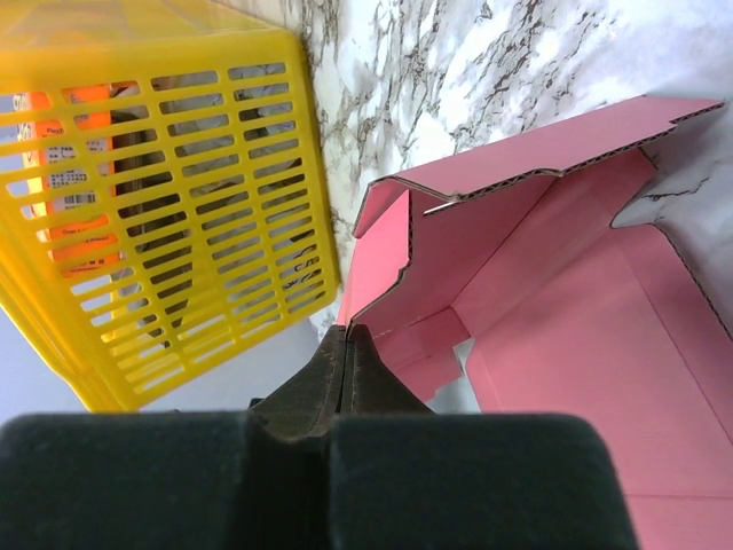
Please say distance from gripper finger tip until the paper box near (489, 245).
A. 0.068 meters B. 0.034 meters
A
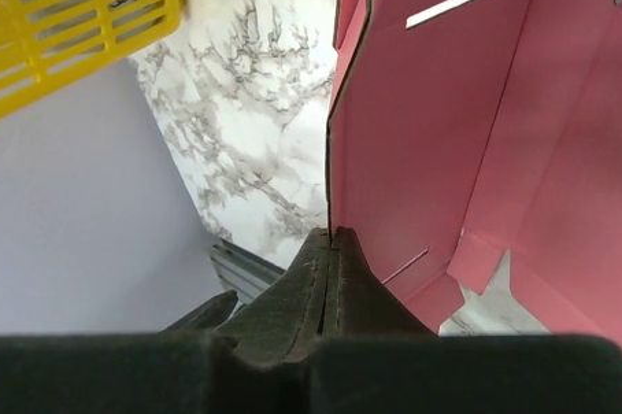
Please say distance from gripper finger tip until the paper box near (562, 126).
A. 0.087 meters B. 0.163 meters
A
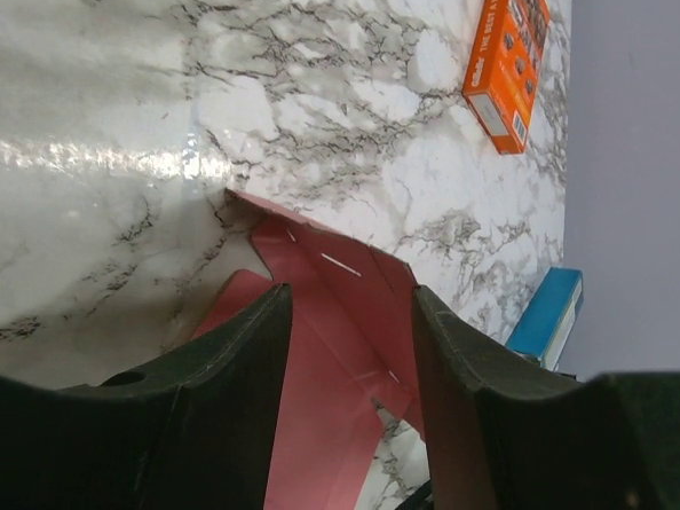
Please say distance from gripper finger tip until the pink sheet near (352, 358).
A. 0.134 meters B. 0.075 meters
A
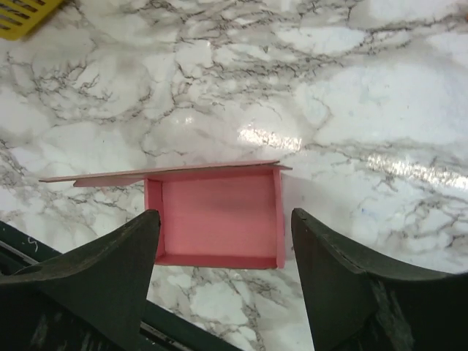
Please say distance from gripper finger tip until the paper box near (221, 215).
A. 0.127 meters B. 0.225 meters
A
